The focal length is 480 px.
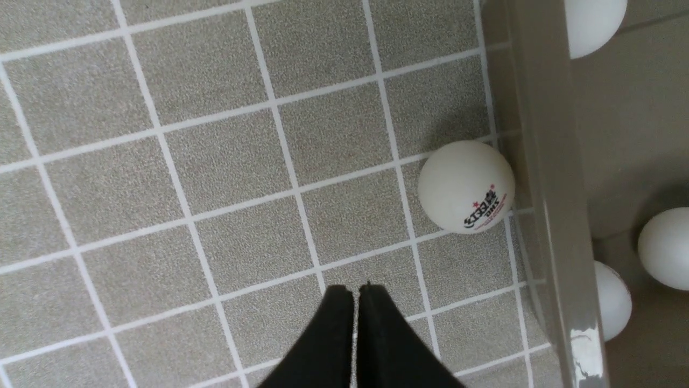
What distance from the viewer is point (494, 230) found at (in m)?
0.241

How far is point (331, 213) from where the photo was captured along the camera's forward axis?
0.222 metres

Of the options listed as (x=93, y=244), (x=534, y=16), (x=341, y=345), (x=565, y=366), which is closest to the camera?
(x=341, y=345)

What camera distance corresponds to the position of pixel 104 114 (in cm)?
19.5

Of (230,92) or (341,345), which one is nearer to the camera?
(341,345)

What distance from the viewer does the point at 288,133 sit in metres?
0.210

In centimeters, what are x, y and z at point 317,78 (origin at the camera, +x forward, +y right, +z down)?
(20.7, -1.3, -5.1)

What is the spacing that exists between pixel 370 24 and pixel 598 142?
12.3 cm

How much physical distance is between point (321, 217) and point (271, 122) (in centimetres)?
4.9

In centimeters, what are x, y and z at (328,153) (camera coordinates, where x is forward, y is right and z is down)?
(21.5, -0.8, -2.0)

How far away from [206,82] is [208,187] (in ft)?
0.144

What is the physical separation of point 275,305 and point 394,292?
0.058 metres

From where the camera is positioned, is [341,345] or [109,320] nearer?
[341,345]

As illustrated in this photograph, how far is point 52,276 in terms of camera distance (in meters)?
0.206

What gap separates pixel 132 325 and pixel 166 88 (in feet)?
0.345

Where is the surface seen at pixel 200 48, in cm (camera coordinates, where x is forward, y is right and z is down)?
(19.5, -5.8, -6.1)

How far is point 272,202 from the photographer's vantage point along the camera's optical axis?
21.6cm

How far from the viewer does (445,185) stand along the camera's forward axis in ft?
0.639

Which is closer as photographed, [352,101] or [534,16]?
[534,16]

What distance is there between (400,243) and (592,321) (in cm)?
9.3

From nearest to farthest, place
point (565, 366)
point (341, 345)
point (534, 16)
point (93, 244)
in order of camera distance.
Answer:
point (341, 345)
point (534, 16)
point (565, 366)
point (93, 244)

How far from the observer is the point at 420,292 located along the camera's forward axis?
241 mm

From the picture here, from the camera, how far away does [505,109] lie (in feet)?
0.712
